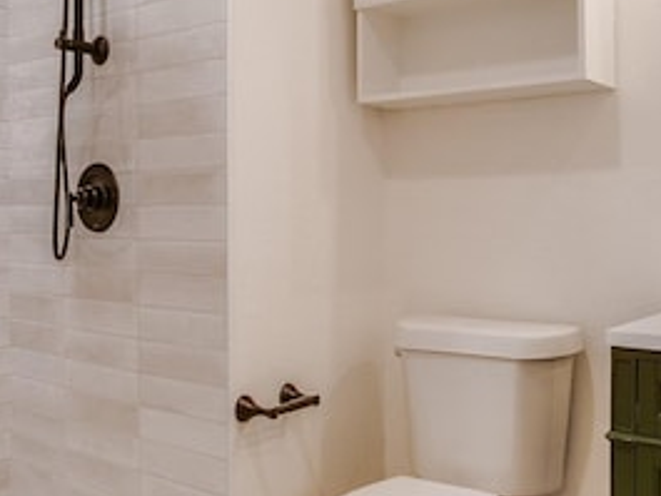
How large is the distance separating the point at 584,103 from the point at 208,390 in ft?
3.76

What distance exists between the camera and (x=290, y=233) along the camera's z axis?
6.73 ft

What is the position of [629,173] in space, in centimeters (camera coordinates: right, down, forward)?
(72, -18, 196)

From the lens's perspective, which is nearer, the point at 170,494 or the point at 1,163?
the point at 170,494

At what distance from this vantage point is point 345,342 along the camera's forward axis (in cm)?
223

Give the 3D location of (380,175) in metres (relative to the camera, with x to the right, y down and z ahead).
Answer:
(0.14, -0.21, 2.36)

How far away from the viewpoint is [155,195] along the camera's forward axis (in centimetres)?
202

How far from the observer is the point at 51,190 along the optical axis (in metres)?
2.32

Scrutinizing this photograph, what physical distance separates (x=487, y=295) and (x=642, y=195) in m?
0.48

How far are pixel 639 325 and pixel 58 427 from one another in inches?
61.8

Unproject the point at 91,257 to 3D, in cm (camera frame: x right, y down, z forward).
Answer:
(-63, 3, 219)

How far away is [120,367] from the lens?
6.96 feet

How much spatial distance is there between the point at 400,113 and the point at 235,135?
63 centimetres

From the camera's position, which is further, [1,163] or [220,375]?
[1,163]

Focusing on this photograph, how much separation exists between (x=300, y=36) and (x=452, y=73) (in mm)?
439

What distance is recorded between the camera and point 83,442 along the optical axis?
2222mm

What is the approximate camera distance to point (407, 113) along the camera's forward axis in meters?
2.34

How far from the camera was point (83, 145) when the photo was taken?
2203 millimetres

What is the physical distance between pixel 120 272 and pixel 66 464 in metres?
0.59

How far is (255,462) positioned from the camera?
1951 millimetres

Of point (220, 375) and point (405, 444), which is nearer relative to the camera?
point (220, 375)
